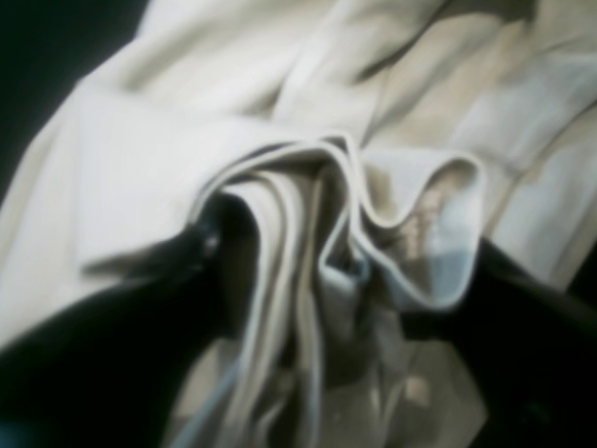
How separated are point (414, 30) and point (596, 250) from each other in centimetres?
12.4

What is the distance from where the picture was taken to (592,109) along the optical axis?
0.460ft

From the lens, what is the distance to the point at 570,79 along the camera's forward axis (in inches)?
5.39

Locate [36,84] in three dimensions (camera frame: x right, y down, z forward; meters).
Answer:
(-0.104, -0.056, 0.153)

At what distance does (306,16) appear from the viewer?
0.142m

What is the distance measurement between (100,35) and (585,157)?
206 mm

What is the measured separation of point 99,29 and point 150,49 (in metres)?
0.027

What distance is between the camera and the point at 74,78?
152 millimetres

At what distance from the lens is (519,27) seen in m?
0.142

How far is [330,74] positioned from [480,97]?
68 millimetres

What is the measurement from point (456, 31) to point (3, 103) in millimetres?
186

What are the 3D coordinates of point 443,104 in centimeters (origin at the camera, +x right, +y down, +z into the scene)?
(6.2, -5.1, 14.9)

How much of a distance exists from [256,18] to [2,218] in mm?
129

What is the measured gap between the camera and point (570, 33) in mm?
138

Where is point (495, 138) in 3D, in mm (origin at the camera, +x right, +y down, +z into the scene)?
(82, -36, 143)

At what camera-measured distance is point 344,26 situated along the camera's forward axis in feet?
0.444

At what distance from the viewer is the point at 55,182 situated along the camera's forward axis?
0.139 meters

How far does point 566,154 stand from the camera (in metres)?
0.141
